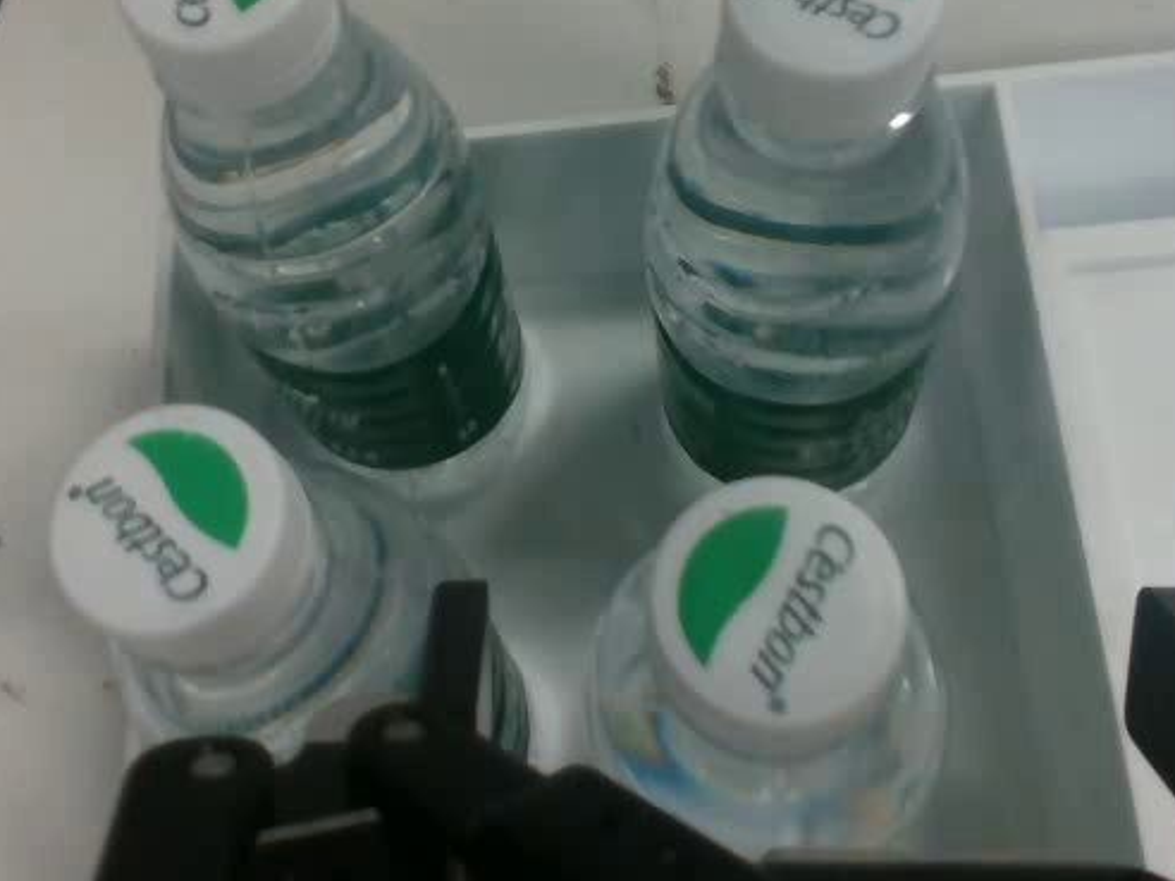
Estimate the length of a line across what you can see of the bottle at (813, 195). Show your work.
Actual span ≈ 5.4 cm
Edge pixels: (650, 195), (963, 195)
Span in the image = 963 - 650 = 313 px
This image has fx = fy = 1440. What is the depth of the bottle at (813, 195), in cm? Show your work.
Distance = focal length · actual span / span in the image = 1440 · 5.4 / 313 = 24.8 cm
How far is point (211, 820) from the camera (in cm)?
11.2
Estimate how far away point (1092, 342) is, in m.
0.299
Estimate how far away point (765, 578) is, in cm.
17.5
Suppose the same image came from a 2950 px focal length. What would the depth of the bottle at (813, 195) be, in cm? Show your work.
Distance = focal length · actual span / span in the image = 2950 · 5.4 / 313 = 50.9 cm
